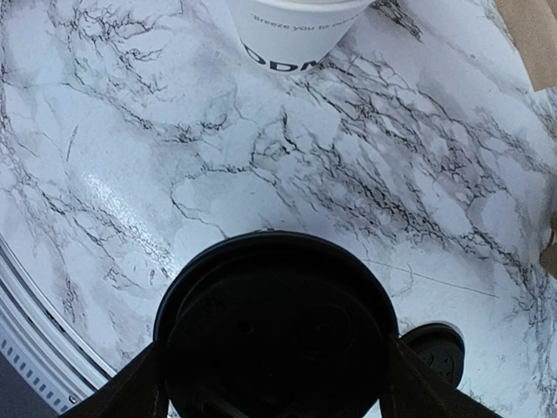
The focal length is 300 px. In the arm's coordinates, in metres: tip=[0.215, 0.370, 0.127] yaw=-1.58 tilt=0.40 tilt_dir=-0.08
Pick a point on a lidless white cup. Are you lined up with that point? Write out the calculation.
Lidless white cup: at (287, 35)
Spot straight below the gripper: (274, 358)
Offset right in the picture ≈ 0.010 m
Offset up in the picture ≈ 0.128 m
Picture right, in the arm's axes = (cos(yaw), sin(yaw)) = (cos(-1.58), sin(-1.58)) = (-0.009, -1.000)
Picture up, in the arm's axes = (-sin(yaw), cos(yaw)) = (1.000, -0.009)
Move = offset right · picture right + offset up · picture up = 0.010 · (-0.009, -1.000) + 0.128 · (1.000, -0.009) = (0.128, -0.011) m
Target = tip + move = (0.215, 0.370) + (0.128, -0.011) = (0.343, 0.359) m
Distance to move = √(0.128² + (-0.011)²) = 0.128 m
Lined up (within 0.02 m)? 0.128 ≥ 0.02, so no
